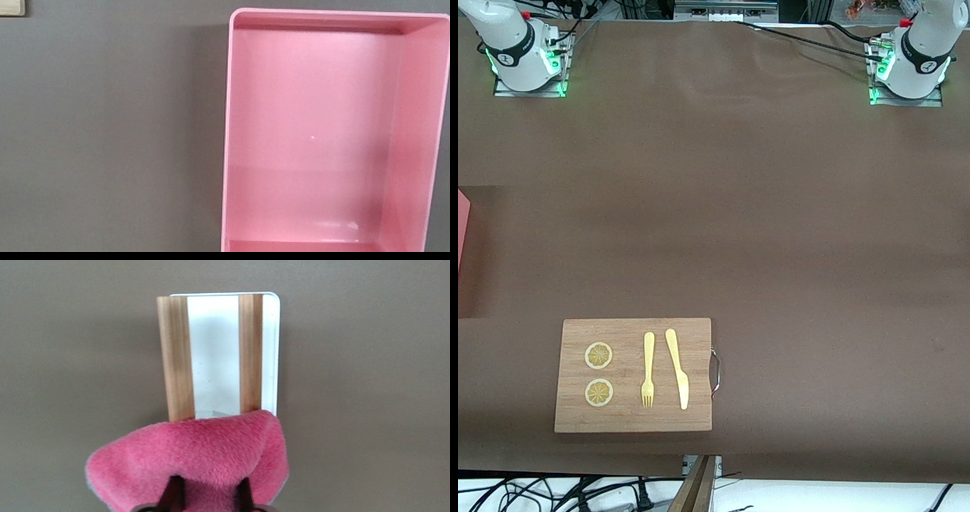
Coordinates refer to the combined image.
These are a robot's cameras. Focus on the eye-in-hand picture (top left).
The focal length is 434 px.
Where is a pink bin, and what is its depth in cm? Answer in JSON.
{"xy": [333, 145], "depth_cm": 58.5}
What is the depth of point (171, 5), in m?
0.550
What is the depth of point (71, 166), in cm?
59.3
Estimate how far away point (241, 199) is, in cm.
60.0
